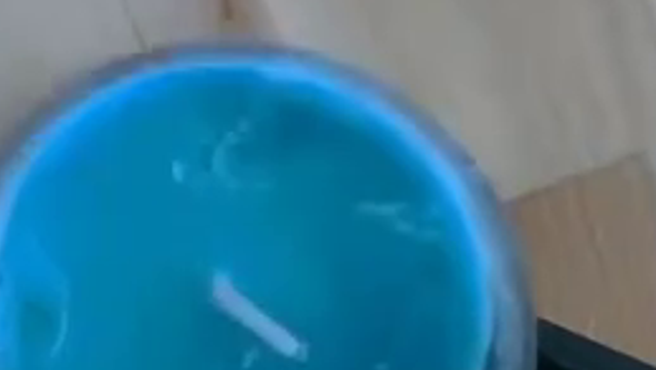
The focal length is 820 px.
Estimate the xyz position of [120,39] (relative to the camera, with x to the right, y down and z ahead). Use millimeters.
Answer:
(-28, -20, 107)

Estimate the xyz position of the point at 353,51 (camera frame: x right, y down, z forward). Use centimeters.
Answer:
(0.3, -1.7, 11.0)

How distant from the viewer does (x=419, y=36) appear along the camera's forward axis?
0.361 ft

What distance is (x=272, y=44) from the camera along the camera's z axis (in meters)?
0.109

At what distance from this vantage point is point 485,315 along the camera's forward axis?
0.264 feet

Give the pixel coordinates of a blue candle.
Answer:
(236, 325)

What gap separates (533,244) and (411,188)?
42 millimetres

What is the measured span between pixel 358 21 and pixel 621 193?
0.136 feet

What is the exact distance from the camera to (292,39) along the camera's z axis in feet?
0.357

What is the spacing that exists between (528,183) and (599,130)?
0.44 inches

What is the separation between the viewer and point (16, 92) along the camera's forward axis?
0.351 ft

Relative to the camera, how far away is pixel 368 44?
0.110 meters

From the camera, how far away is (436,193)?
80 millimetres

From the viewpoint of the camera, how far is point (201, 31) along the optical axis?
10.8 centimetres
